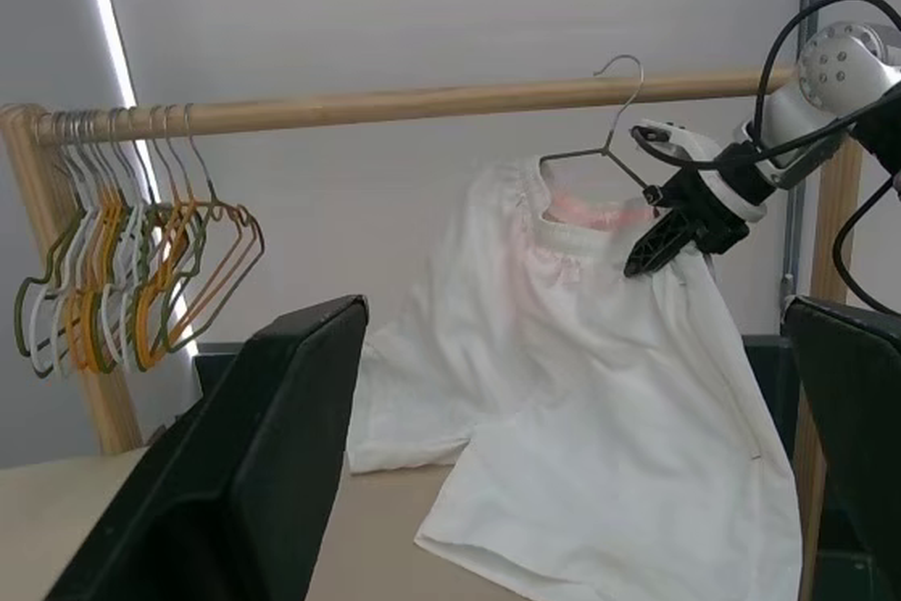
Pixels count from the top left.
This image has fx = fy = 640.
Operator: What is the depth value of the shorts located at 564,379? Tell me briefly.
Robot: In this image, the depth of the shorts located at 564,379 is roughly 22.8 inches.
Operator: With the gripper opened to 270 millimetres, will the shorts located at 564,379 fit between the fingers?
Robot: no
